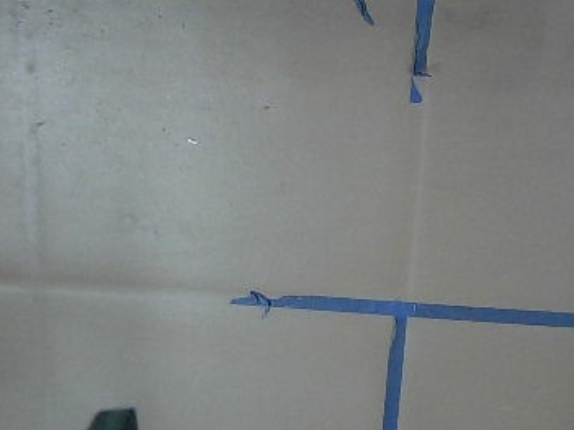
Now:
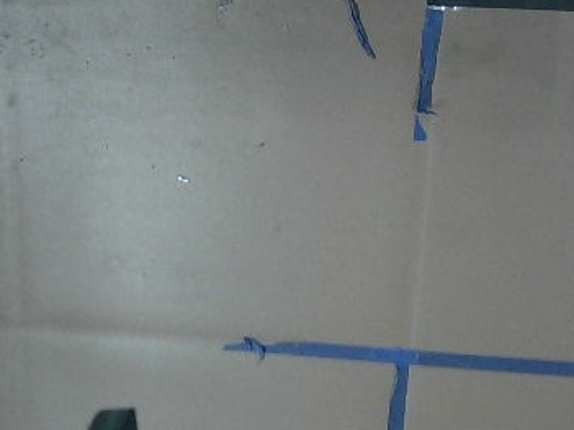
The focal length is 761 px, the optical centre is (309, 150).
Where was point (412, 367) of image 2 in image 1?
[410, 318]
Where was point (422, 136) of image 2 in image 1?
[418, 98]
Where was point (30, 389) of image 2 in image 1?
[47, 344]
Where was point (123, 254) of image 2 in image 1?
[136, 213]
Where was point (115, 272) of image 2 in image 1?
[128, 230]
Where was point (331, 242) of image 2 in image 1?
[332, 200]
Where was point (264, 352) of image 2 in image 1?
[269, 306]
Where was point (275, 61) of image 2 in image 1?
[279, 27]
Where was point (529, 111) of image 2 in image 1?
[518, 74]
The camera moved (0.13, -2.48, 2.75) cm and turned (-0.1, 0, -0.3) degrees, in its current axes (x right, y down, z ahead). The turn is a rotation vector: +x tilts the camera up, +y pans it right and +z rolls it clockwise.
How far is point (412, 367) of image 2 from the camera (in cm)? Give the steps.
In image 1: (410, 318)
Lens distortion: small
Without the rotation = (410, 318) rotated by (0.1, 0, 0.3) degrees = (409, 317)
Parallax in y = 317 - 367 = -50 px
Pixels from centre = 317 - 150 = 167 px
Depth = (focal length * move down - pixels from centre * move ahead) / parallax = (761 * (-2.48) - 167 * 2.75) / (-50) = (-1887.28 - 459.25) / (-50) = -2346.53 / (-50) = 46.9 cm
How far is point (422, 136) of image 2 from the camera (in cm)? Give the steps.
In image 1: (418, 98)
Lens distortion: small
Without the rotation = (418, 98) rotated by (0.1, 0, 0.3) degrees = (418, 97)
Parallax in y = 97 - 136 = -39 px
Pixels from centre = 97 - 150 = -53 px
Depth = (focal length * move down - pixels from centre * move ahead) / parallax = (761 * (-2.48) - (-53) * 2.75) / (-39) = (-1887.28 - (-145.75)) / (-39) = -1741.53 / (-39) = 44.7 cm
